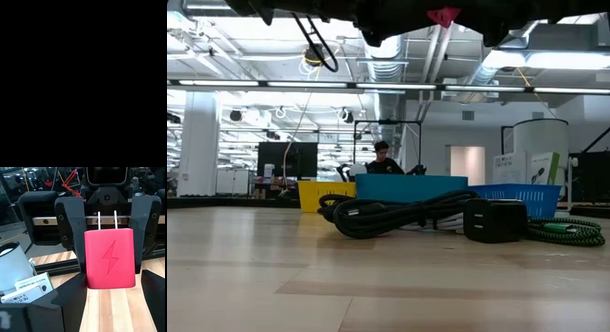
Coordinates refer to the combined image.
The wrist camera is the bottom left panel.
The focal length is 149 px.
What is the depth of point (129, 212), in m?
0.165
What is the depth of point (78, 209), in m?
0.140
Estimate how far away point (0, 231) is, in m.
4.841
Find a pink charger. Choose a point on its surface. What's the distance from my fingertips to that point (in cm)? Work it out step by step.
Where the fingertips would meet: pixel (116, 276), depth: about 11.0 cm
Pink charger: pixel (109, 258), depth: about 9.5 cm
Forward = object depth - fingertip depth = 9.5 - 11.0 = -1.5 cm
Right of the fingertips: about -0.5 cm
Down from the fingertips: about -1.4 cm
Distance = sqrt(forward^2 + right^2 + down^2) = sqrt((-1.5)^2 + (-0.5)^2 + (-1.4)^2) = 2.1 cm
